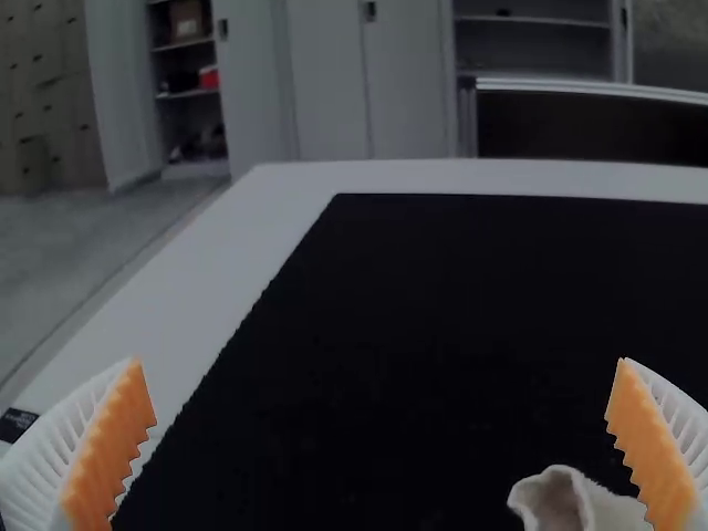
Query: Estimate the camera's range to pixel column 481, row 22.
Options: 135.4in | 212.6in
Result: 135.4in
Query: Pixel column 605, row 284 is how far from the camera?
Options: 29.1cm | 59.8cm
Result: 59.8cm
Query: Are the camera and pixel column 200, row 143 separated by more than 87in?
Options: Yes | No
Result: Yes
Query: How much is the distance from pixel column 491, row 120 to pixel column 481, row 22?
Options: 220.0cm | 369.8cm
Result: 220.0cm
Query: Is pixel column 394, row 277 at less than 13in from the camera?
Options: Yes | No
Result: No
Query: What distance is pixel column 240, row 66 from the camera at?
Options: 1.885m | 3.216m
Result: 3.216m
